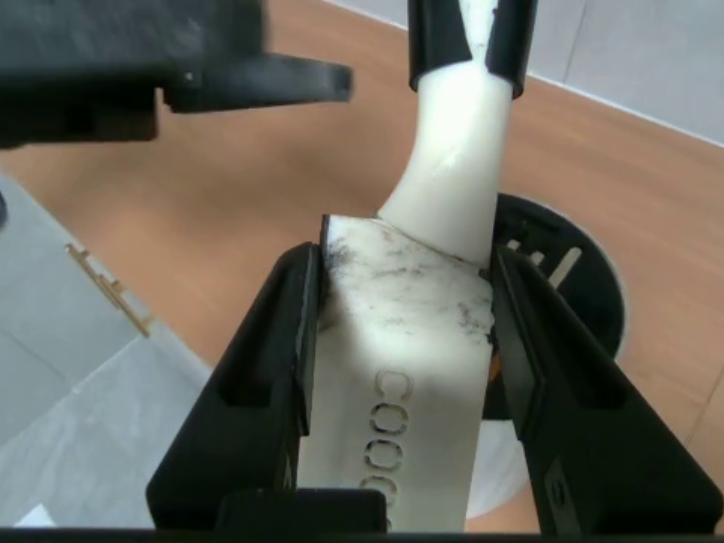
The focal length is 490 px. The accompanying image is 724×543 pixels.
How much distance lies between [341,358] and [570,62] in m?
0.697

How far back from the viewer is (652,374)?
0.457m

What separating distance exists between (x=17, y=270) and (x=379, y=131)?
900 mm

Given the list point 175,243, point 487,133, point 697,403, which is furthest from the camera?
point 175,243

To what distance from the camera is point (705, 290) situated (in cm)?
50.6

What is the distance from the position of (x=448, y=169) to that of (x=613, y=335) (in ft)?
0.580

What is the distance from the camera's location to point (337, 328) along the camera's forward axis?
0.126m

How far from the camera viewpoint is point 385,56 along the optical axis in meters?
0.816

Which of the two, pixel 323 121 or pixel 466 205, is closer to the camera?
pixel 466 205

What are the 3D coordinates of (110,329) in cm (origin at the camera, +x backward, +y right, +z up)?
(-136.4, -69.5, -16.0)

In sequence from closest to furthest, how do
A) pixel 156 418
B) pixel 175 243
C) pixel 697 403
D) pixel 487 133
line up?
1. pixel 487 133
2. pixel 697 403
3. pixel 175 243
4. pixel 156 418

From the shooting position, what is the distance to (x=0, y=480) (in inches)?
52.50

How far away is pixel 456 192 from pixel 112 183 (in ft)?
2.199

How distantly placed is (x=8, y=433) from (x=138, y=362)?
355 millimetres

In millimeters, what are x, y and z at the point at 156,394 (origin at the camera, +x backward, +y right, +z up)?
(-1428, -597, -356)

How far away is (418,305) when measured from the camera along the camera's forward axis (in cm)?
12.4

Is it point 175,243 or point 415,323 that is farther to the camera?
point 175,243

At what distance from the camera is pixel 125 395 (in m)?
1.438

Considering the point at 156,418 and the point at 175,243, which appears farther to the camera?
the point at 156,418

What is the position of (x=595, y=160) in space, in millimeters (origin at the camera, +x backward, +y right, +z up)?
(-634, 302, 144)

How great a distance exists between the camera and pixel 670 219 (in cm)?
56.5

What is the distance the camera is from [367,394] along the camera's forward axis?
12.4 centimetres

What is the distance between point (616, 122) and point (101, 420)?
1452 millimetres
